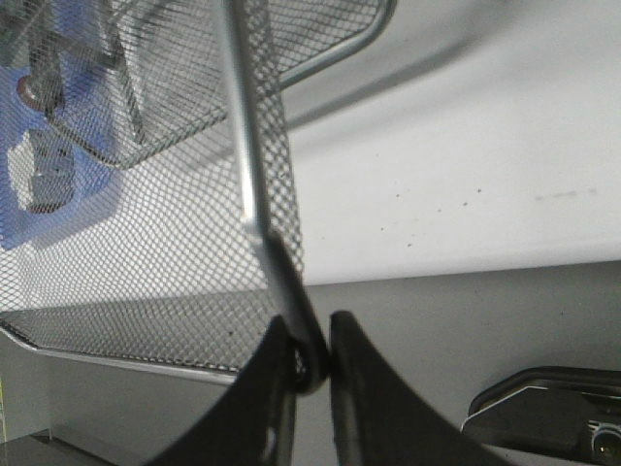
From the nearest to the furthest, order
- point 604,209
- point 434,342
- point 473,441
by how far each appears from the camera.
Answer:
1. point 473,441
2. point 604,209
3. point 434,342

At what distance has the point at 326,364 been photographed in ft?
0.332

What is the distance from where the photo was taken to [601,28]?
0.163 m

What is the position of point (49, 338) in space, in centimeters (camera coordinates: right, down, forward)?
(-12.4, 5.6, 23.3)

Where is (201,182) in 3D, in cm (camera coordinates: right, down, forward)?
(-5.0, -1.9, 22.3)

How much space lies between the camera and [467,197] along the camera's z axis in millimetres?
198

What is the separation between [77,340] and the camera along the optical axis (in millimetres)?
212

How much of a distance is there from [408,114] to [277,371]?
15.7cm

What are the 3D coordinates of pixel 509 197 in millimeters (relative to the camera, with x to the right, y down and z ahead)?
(79, -9, 187)

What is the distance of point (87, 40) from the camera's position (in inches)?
9.56

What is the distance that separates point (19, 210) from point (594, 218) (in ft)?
1.012

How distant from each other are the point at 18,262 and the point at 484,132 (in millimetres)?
287

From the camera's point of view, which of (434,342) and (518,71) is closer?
(518,71)

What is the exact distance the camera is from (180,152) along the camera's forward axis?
23.6 cm

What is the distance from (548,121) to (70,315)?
9.30 inches

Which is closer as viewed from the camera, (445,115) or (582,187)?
(582,187)

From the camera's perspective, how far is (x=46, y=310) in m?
0.273

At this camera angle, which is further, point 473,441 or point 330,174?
point 330,174

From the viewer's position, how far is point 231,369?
12.2 centimetres

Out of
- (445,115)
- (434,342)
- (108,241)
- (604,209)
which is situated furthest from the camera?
(434,342)

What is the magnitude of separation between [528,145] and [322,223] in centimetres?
10.9

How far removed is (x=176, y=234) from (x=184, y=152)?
1.56 inches

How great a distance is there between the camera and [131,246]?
253mm
